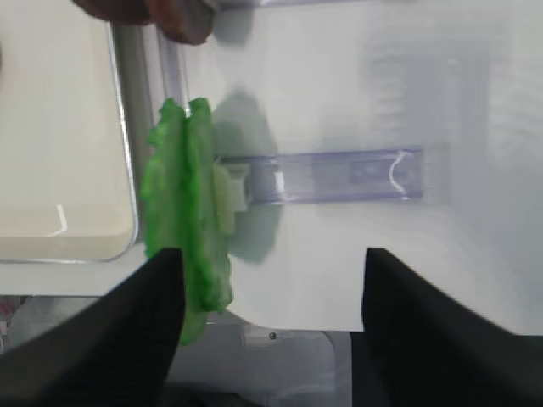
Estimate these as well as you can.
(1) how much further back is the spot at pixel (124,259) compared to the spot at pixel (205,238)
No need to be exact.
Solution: I'd say 10 centimetres.
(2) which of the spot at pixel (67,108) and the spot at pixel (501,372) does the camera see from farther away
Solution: Farther: the spot at pixel (67,108)
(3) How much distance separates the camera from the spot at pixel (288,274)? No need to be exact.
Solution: 29 centimetres, roughly.
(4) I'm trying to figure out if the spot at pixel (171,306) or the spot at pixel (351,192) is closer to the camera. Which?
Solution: The spot at pixel (171,306) is the nearer one.
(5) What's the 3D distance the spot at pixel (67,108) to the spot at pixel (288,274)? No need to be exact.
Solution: About 19 centimetres, straight-line.
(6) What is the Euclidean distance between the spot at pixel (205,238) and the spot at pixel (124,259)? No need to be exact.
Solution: Close to 13 centimetres.
